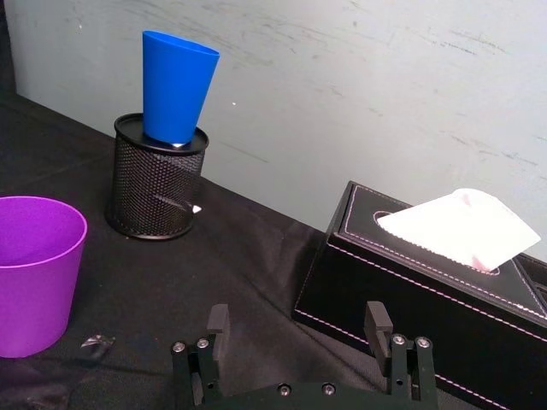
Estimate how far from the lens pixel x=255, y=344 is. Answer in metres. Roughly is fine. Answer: 0.26 metres.
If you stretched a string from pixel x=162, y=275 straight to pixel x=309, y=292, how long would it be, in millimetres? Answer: 127 millimetres.
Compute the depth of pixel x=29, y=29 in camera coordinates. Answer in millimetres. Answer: 807 millimetres.
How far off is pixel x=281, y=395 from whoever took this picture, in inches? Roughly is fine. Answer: 4 inches.
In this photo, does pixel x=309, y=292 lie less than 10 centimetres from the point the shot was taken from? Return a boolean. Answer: False
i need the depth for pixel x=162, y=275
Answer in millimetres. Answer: 290 millimetres.
